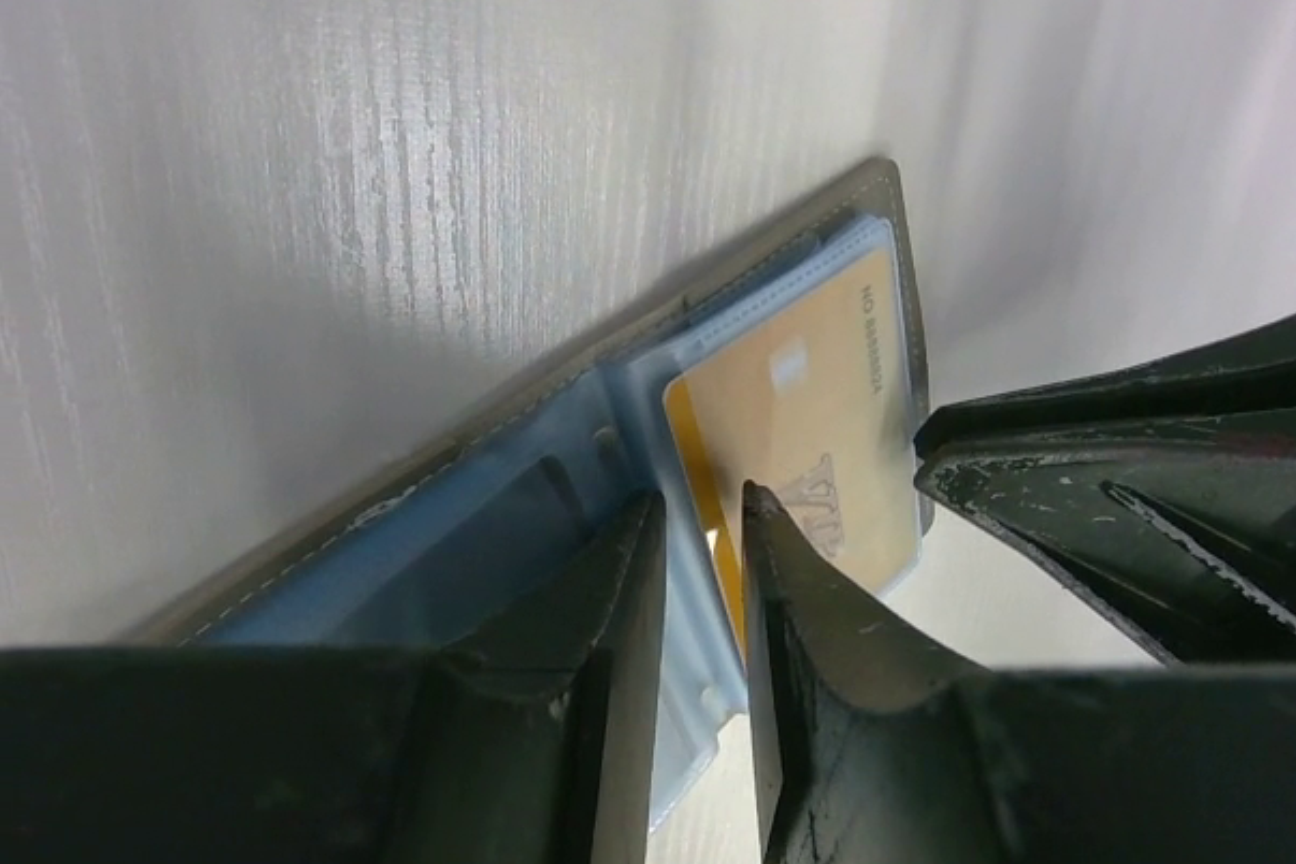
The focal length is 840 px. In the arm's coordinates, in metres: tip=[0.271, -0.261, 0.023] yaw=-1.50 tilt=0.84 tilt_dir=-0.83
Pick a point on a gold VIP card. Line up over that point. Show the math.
Gold VIP card: pixel (796, 409)
Going straight down, the gripper lands at: (694, 503)
Gap right in the image: about 0.025 m
Gap up in the image: about 0.011 m
Image right, in the arm's axes = (cos(yaw), sin(yaw)) = (cos(-1.50), sin(-1.50)) = (0.071, -0.997)
Image up, in the arm's axes = (-sin(yaw), cos(yaw)) = (0.997, 0.071)
Move = gap right * image right + gap up * image up = 0.025 * (0.071, -0.997) + 0.011 * (0.997, 0.071) = (0.013, -0.024) m
Goal = tip + move = (0.271, -0.261) + (0.013, -0.024) = (0.284, -0.285) m
Distance to move = sqrt(0.013^2 + (-0.024)^2) = 0.027 m
Lined up before the move (within 0.02 m)? 0.027 >= 0.02, so no
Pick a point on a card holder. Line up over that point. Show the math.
Card holder: pixel (471, 525)
Going straight down, the gripper lands at: (694, 503)
Gap right in the image: about -0.040 m
Gap up in the image: about 0.010 m (measured in the arm's xy plane; from this camera angle, the point appears below the landing spot)
Image right, in the arm's axes = (cos(yaw), sin(yaw)) = (cos(-1.50), sin(-1.50)) = (0.071, -0.997)
Image up, in the arm's axes = (-sin(yaw), cos(yaw)) = (0.997, 0.071)
Move = gap right * image right + gap up * image up = -0.040 * (0.071, -0.997) + 0.010 * (0.997, 0.071) = (0.007, 0.041) m
Goal = tip + move = (0.271, -0.261) + (0.007, 0.041) = (0.278, -0.220) m
Distance to move = sqrt(0.007^2 + 0.041^2) = 0.042 m
Lined up before the move (within 0.02 m)? 0.042 >= 0.02, so no
